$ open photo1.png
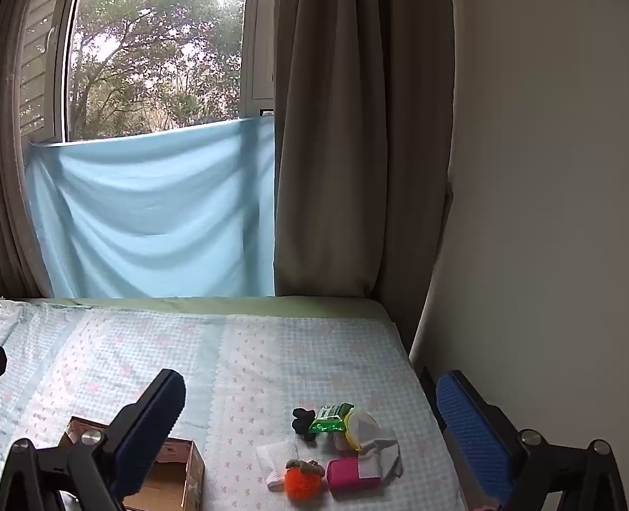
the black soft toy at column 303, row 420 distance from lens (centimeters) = 57.7
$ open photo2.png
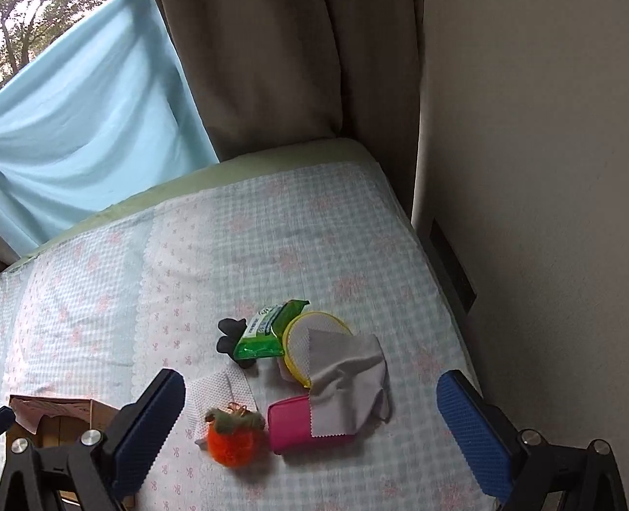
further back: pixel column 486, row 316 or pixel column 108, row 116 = pixel column 108, row 116
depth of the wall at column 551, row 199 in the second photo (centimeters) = 31.9
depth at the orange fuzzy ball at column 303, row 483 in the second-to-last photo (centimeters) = 42.5
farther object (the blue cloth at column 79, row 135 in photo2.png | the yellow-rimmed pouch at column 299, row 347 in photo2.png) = blue cloth
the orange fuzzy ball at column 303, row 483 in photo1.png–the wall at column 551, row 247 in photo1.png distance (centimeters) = 67.0
